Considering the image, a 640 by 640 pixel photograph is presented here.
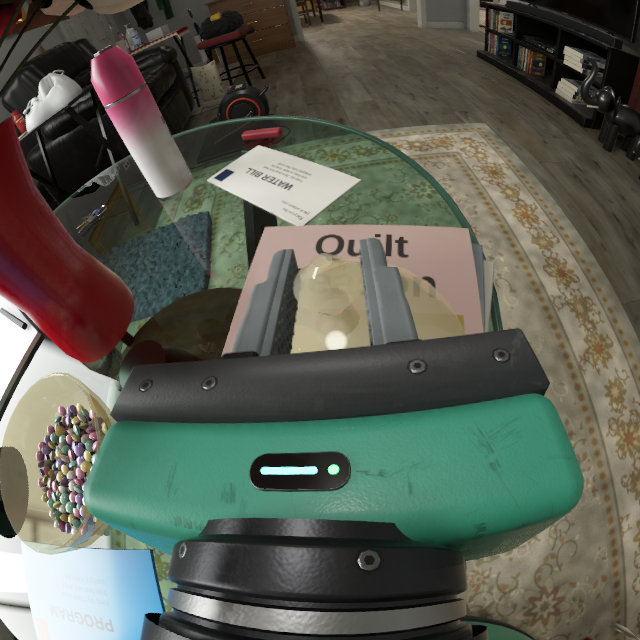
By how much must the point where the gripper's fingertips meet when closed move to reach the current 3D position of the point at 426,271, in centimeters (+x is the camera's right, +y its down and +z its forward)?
(7.8, -0.8, 8.4)

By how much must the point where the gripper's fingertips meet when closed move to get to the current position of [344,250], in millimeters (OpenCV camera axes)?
(16, -29, 109)

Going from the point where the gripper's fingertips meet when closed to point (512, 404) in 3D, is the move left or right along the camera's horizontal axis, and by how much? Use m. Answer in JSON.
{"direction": "right", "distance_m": 0.035}

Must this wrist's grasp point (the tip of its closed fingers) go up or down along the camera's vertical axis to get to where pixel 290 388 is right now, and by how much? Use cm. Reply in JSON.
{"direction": "down", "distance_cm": 4.5}

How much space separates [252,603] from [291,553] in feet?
0.033

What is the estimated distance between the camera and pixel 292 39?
269.2 cm

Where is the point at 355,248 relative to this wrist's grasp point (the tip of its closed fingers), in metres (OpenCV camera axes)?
(0.025, -0.030, 0.108)

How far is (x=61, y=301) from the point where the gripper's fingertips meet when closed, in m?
0.249

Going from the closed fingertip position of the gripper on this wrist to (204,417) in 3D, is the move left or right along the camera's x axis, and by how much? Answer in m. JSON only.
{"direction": "left", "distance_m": 0.031}

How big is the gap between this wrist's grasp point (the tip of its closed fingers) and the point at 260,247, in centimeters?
14.6

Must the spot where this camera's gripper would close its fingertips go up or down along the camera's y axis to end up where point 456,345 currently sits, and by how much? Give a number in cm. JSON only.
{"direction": "down", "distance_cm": 3.6}

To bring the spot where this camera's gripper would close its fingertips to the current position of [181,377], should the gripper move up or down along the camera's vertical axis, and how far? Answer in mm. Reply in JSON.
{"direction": "down", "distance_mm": 45}

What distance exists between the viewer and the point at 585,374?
64.7cm

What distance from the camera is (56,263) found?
0.719ft

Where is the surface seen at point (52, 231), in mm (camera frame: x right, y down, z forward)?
(-231, -76, 211)

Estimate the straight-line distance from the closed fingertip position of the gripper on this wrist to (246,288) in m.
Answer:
0.125

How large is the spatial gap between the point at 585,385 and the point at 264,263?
831 millimetres

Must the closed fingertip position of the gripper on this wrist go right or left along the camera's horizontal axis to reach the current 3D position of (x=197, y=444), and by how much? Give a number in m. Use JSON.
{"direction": "left", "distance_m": 0.031}

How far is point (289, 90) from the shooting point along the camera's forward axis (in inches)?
74.18

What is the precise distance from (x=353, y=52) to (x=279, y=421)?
333.3cm
